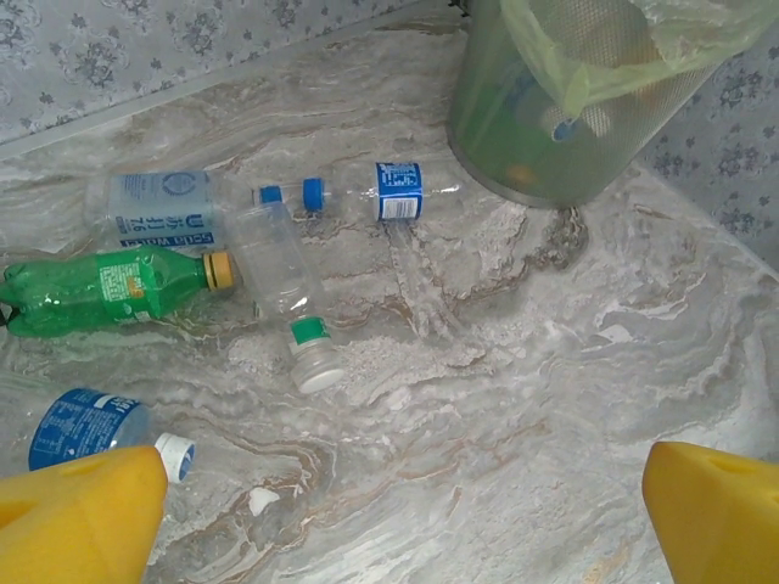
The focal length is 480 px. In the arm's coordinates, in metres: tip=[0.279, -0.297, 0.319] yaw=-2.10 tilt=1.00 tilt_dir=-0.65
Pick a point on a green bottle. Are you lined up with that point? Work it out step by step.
Green bottle: pixel (95, 291)
Spot straight below the gripper: (331, 550)
Gap right in the picture ≈ -0.190 m
Gap up in the picture ≈ 0.165 m
Picture right, in the arm's axes = (cos(yaw), sin(yaw)) = (cos(-2.10), sin(-2.10)) = (-0.505, -0.863)
Picture up, in the arm's axes = (-sin(yaw), cos(yaw)) = (0.863, -0.505)
Move = gap right · picture right + gap up · picture up = -0.190 · (-0.505, -0.863) + 0.165 · (0.863, -0.505) = (0.238, 0.081) m
Target = tip + move = (0.279, -0.297) + (0.238, 0.081) = (0.517, -0.216) m
Length of the move = √(0.238² + 0.081²) = 0.251 m
Lined up (within 0.02 m)? 0.251 ≥ 0.02, so no
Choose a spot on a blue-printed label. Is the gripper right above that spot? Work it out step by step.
Blue-printed label: pixel (79, 425)
Spot straight below the gripper: (331, 550)
Gap right in the picture ≈ -0.168 m
Gap up in the picture ≈ 0.065 m
Picture right, in the arm's axes = (cos(yaw), sin(yaw)) = (cos(-2.10), sin(-2.10)) = (-0.505, -0.863)
Picture up, in the arm's axes = (-sin(yaw), cos(yaw)) = (0.863, -0.505)
Move = gap right · picture right + gap up · picture up = -0.168 · (-0.505, -0.863) + 0.065 · (0.863, -0.505) = (0.141, 0.112) m
Target = tip + move = (0.279, -0.297) + (0.141, 0.112) = (0.420, -0.185) m
Length of the move = √(0.141² + 0.112²) = 0.180 m
Lined up (within 0.02 m)? 0.180 ≥ 0.02, so no
